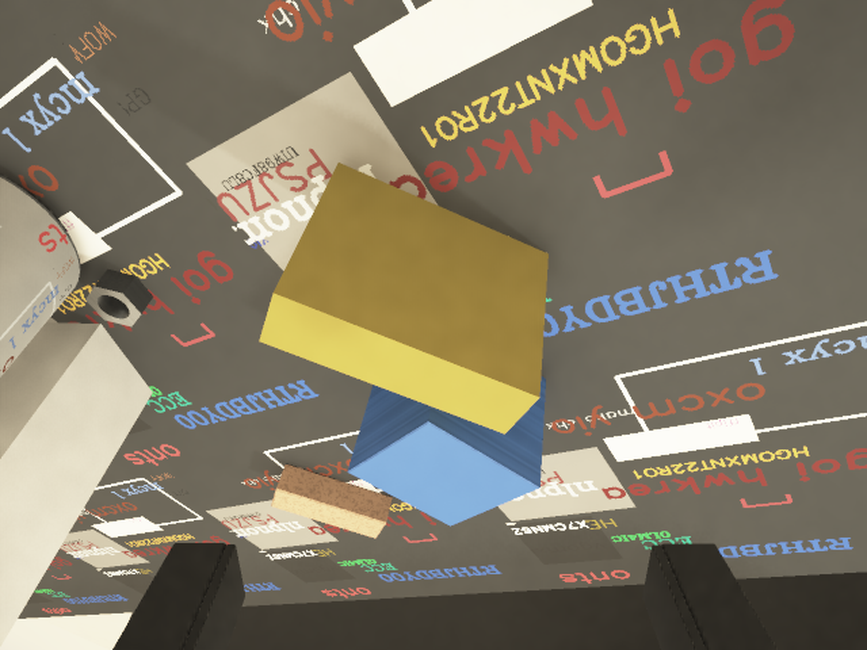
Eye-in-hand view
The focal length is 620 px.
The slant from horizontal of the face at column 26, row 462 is 90 degrees.
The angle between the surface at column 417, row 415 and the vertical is 0 degrees.
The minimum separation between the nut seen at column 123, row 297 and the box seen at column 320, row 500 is 11.5 cm.
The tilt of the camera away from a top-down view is 47 degrees.
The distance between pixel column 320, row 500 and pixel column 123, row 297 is 14.5 cm.
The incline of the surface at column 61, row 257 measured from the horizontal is 90 degrees.
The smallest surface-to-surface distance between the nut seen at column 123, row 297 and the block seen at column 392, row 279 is 9.0 cm.
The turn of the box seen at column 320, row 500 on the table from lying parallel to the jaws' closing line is 19 degrees.
